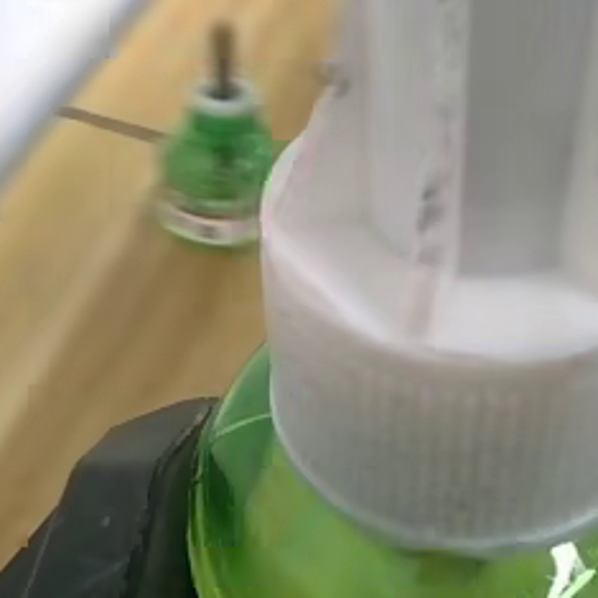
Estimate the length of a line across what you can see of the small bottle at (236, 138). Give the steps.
True span ≈ 3.1 cm
Opposite edges: (182, 127), (272, 146)
Span in pixels = √((272 - 182)² + (146 - 127)²) = 92 px
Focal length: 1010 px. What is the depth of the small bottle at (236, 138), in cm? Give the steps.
Distance = focal length · true span / span in pixels = 1010 · 3.1 / 92 = 34.0 cm
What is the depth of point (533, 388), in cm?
5.6
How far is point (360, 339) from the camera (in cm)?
5.7
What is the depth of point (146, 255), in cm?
34.9
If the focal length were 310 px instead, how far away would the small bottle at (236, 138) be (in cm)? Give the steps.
Distance = focal length · true span / span in pixels = 310 · 3.1 / 92 = 10.4 cm
